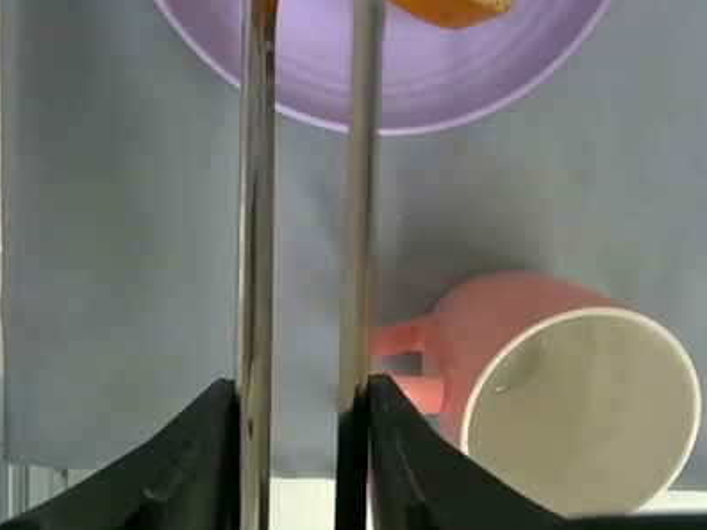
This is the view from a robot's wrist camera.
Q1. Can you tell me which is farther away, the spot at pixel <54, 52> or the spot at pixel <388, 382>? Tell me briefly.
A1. The more distant is the spot at pixel <54, 52>.

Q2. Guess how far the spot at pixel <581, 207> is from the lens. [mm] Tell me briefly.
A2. It's about 319 mm away.

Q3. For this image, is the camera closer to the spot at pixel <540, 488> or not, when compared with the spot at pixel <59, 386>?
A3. yes

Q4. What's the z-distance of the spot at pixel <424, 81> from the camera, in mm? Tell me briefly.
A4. The depth is 291 mm.

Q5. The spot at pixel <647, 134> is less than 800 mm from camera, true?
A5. yes

